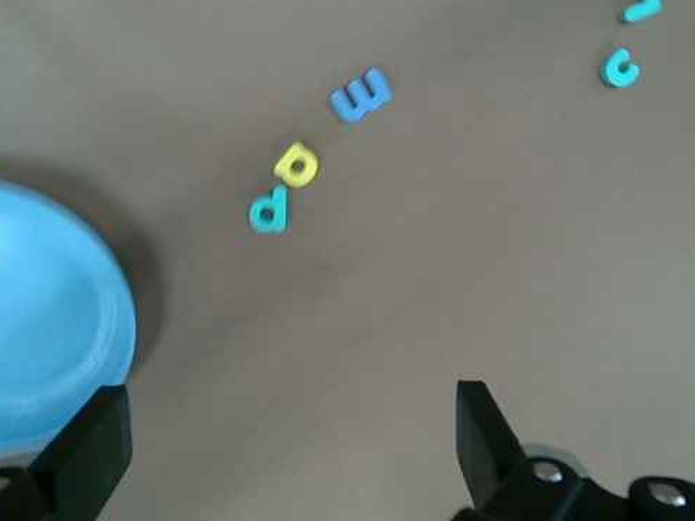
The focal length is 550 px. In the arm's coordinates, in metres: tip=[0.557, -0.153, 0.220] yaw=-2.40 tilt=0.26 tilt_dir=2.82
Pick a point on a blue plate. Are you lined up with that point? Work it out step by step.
Blue plate: at (2, 301)
Spot straight below the gripper: (272, 175)
Error right in the image ≈ -0.188 m
Error up in the image ≈ -0.077 m
Image right, in the arm's axes = (cos(yaw), sin(yaw)) = (cos(-2.40), sin(-2.40)) = (-0.737, -0.675)
Image up, in the arm's axes = (-sin(yaw), cos(yaw)) = (0.675, -0.737)
Move = error right × image right + error up × image up = -0.188 × (-0.737, -0.675) + (-0.077) × (0.675, -0.737) = (0.087, 0.184) m
New position = tip + move = (0.557, -0.153) + (0.087, 0.184) = (0.644, 0.031) m
Distance to move = √(0.087² + 0.184²) = 0.204 m
Lined up (within 0.02 m)? 0.204 ≥ 0.02, so no
